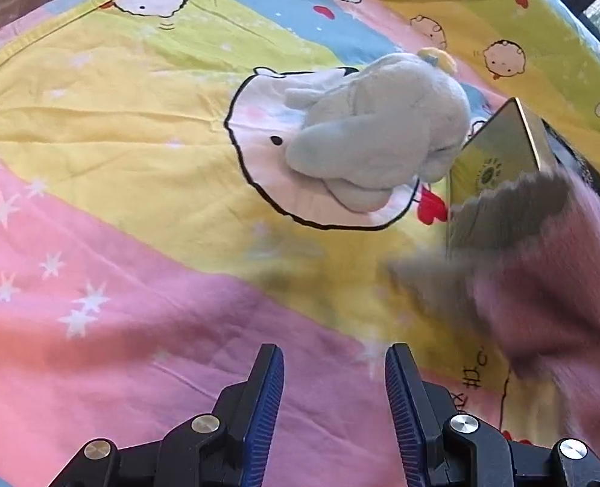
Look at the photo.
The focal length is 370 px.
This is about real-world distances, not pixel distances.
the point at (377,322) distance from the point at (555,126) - 564 millimeters.
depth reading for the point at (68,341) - 121 millimeters.
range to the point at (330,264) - 198 millimeters.
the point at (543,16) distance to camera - 422 millimeters.
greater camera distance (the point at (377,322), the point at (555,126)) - The point at (555,126).
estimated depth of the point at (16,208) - 132 millimeters.
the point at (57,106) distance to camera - 162 millimeters.
